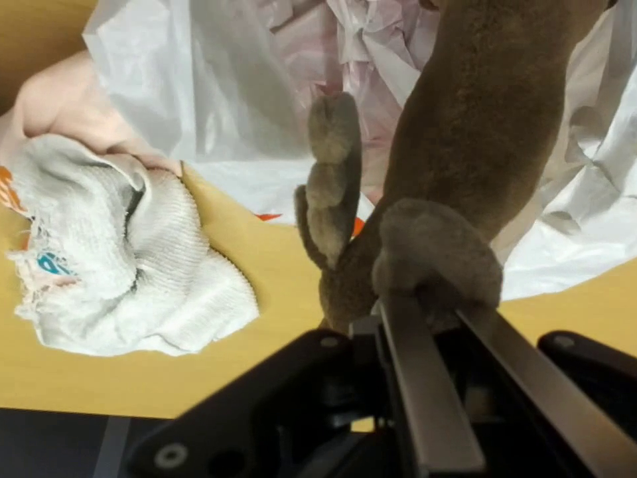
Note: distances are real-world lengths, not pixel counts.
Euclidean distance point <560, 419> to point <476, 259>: 2.2 in
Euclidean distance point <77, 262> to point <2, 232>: 5.4 in
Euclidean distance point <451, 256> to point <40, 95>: 13.5 in
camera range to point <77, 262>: 17.4 in
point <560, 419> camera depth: 3.3 in
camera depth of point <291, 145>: 12.1 in
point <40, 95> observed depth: 14.0 in
